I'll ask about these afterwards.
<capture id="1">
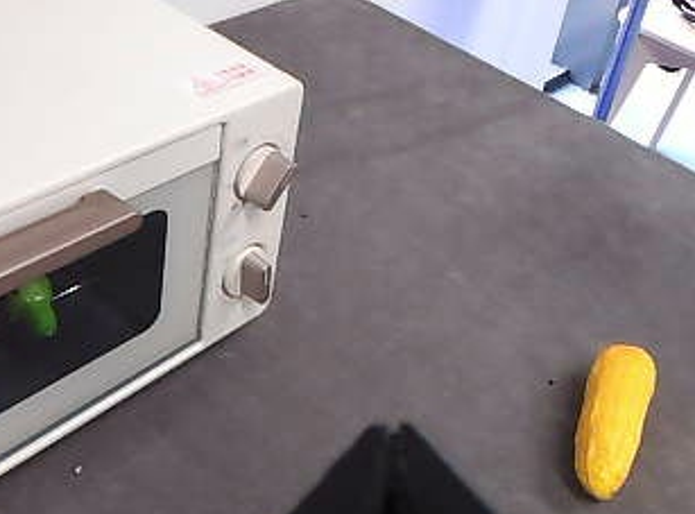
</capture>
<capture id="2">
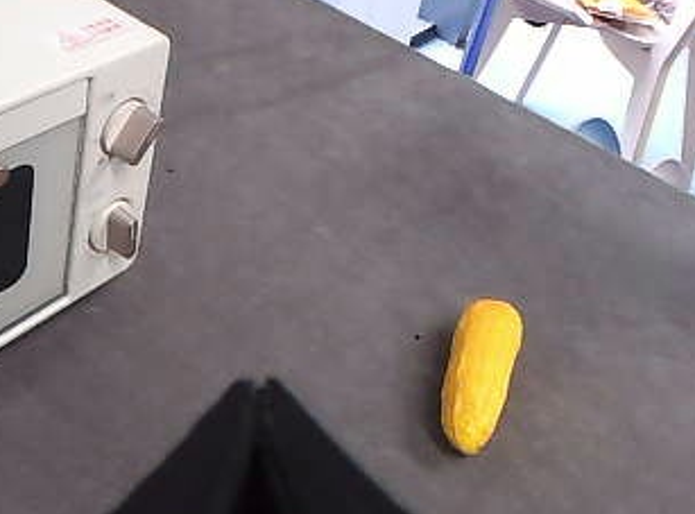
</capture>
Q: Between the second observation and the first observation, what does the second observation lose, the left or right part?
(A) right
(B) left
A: B
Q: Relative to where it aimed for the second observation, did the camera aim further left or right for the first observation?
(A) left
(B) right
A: A
